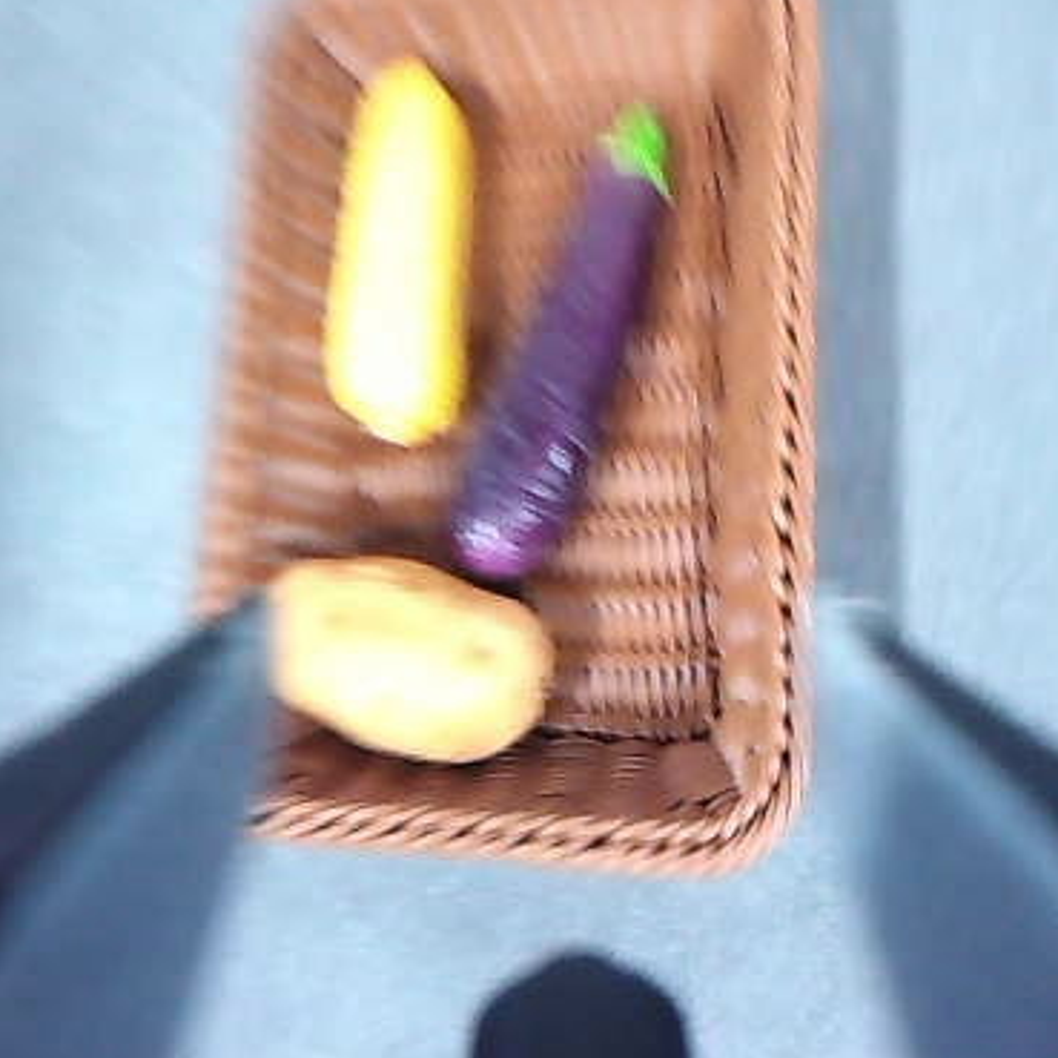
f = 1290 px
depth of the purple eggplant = 41 cm
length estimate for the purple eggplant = 17 cm
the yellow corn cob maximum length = 14 cm
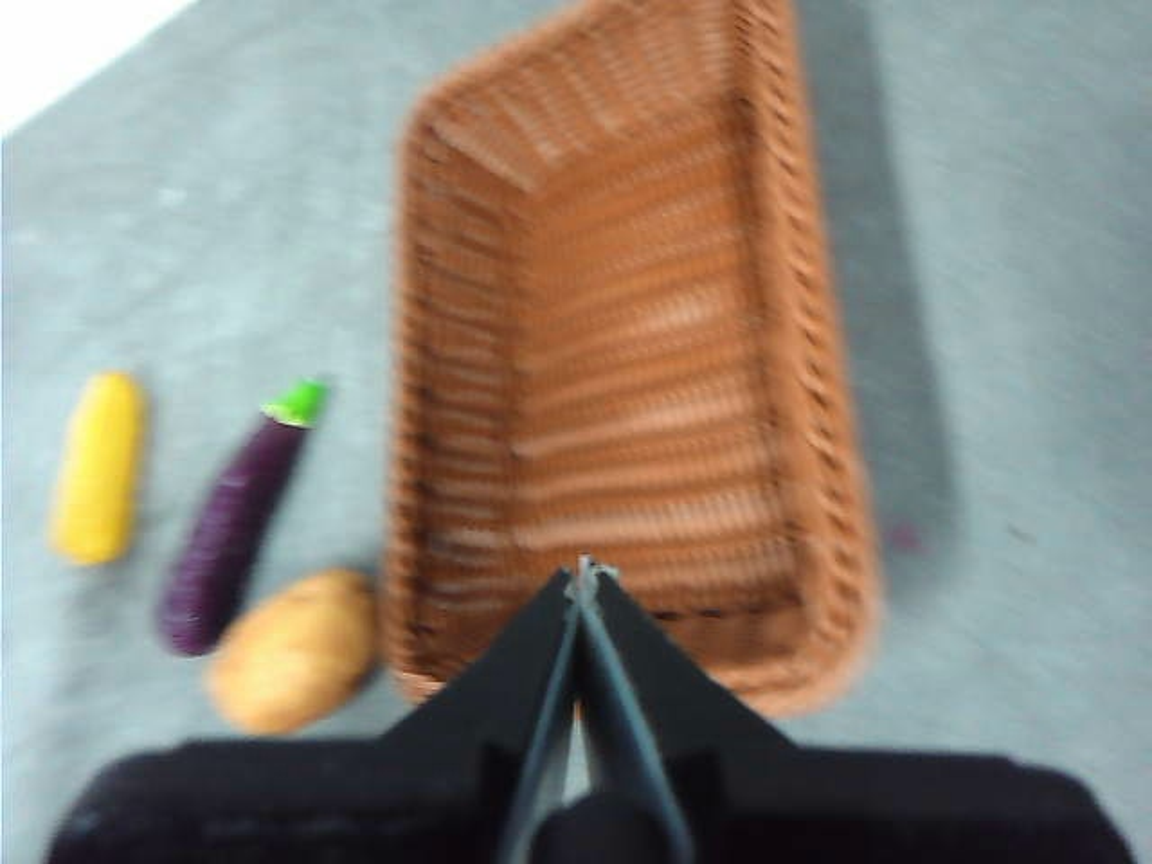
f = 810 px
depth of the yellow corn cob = 53 cm
